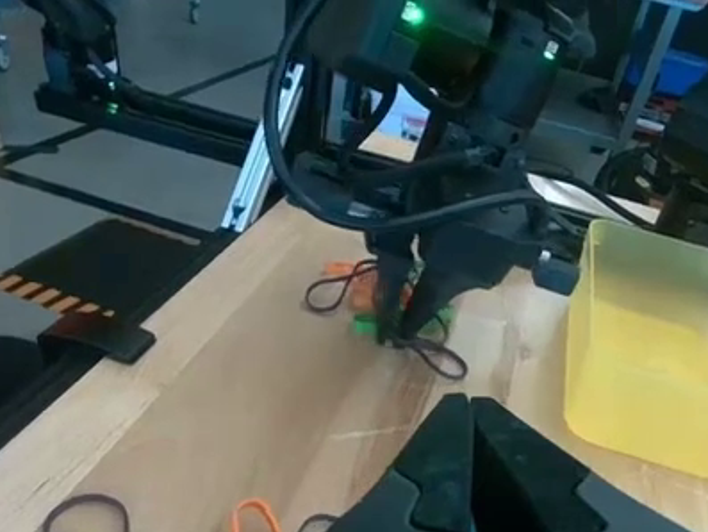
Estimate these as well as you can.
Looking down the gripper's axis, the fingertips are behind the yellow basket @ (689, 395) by 0.18m.
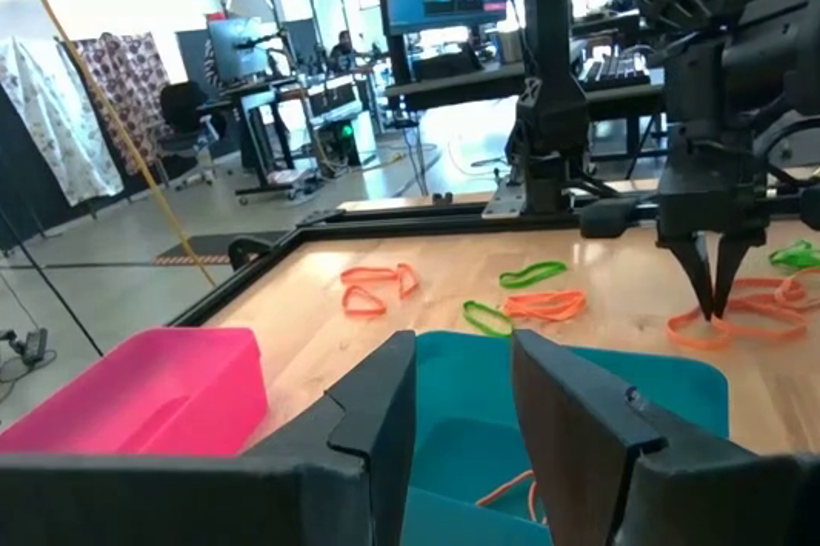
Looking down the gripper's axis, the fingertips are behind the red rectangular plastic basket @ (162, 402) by 0.27m.
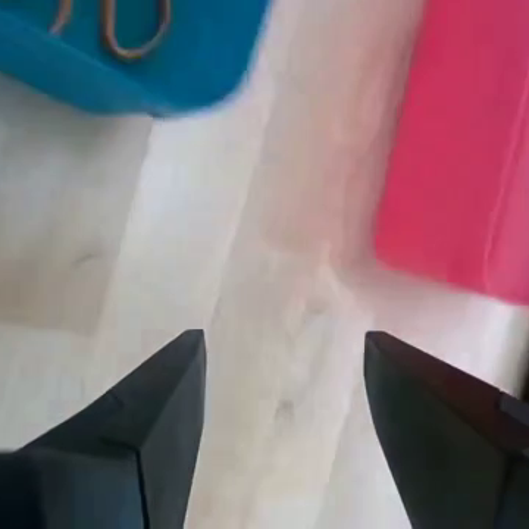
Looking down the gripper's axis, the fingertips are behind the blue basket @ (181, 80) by 0.06m.
